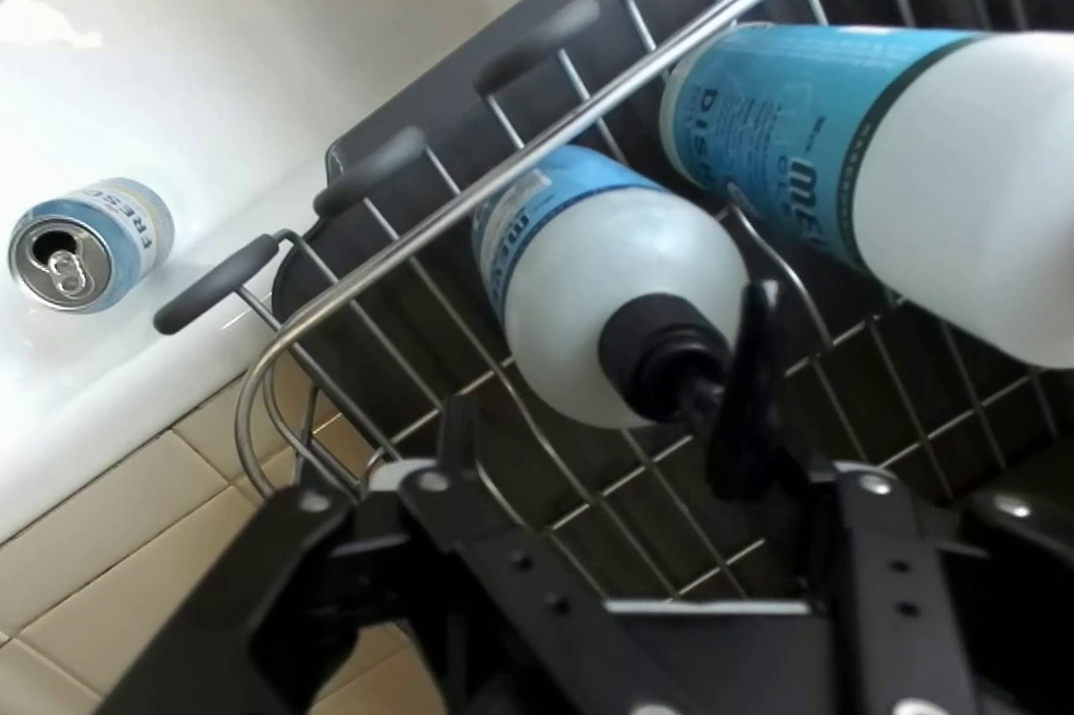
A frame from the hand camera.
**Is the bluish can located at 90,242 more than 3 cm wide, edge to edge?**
Yes

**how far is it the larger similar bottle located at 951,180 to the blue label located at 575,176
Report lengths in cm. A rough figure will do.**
10 cm

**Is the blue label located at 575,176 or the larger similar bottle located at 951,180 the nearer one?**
The larger similar bottle

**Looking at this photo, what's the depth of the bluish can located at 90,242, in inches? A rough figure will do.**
16 in

